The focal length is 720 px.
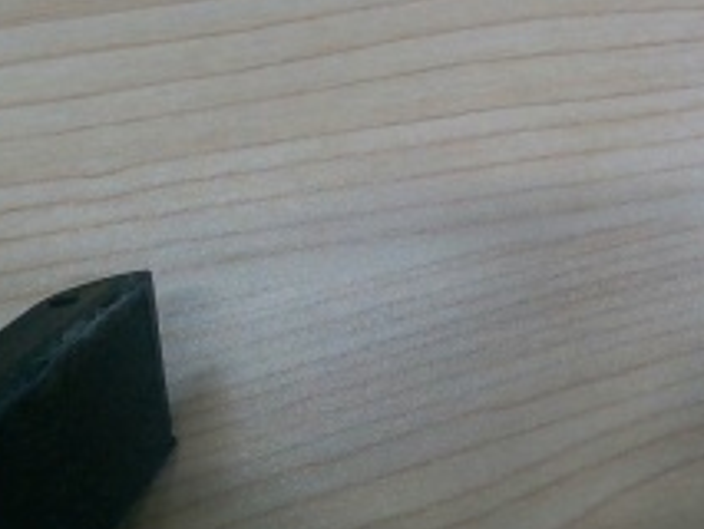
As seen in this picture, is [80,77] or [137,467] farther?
[80,77]

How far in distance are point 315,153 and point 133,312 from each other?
0.048 metres

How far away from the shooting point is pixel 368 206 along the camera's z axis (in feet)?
0.379

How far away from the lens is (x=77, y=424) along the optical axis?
0.074 m

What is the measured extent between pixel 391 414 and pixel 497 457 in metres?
0.016

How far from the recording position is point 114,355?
0.079 m

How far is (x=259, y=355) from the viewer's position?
0.353ft

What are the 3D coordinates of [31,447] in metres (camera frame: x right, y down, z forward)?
(-0.028, 0.017, 0.068)

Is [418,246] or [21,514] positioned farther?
[418,246]

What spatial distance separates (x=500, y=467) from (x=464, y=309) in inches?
0.94

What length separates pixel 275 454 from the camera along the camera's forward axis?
102mm

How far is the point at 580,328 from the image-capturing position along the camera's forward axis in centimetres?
10.4

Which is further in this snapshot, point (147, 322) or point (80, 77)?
point (80, 77)

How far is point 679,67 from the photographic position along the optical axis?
0.120 m

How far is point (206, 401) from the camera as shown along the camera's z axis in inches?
4.17

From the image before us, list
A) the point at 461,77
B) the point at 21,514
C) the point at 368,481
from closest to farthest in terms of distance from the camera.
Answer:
the point at 21,514 < the point at 368,481 < the point at 461,77

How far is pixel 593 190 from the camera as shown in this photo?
112 millimetres

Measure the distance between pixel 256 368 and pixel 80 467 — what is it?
35 millimetres

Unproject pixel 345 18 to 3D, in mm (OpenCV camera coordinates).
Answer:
(-1, -45, 132)

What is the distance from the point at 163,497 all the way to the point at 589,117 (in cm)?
8.8

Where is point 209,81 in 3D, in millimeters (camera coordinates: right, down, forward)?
(-24, -32, 129)

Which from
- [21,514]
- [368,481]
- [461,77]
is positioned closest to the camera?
[21,514]
